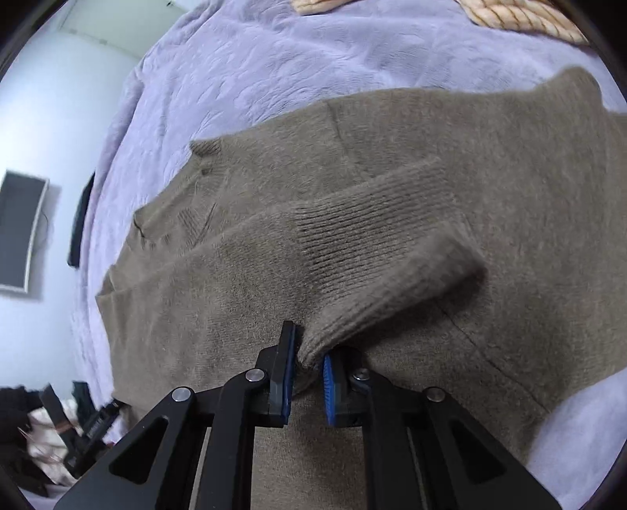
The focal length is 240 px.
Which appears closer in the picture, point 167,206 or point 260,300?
point 260,300

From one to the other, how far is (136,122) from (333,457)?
711mm

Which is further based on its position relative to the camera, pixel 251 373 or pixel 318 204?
pixel 318 204

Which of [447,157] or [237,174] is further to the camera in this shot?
[237,174]

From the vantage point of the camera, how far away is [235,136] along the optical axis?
6.00 inches

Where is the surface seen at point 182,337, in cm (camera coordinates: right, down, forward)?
(-8.9, 5.0, 15.0)

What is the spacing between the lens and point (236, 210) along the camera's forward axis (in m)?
0.140

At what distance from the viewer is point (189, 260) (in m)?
0.155

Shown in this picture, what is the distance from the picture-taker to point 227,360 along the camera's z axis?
4.97 inches

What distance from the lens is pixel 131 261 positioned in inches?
8.57

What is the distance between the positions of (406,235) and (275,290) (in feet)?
0.212

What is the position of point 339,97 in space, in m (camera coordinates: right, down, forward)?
(0.019, -0.101, 0.117)

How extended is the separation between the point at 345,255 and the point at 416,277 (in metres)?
0.032

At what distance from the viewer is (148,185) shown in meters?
0.230

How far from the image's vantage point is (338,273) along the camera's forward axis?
0.103 m

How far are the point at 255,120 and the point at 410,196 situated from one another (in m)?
0.126

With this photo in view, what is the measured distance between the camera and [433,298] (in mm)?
83
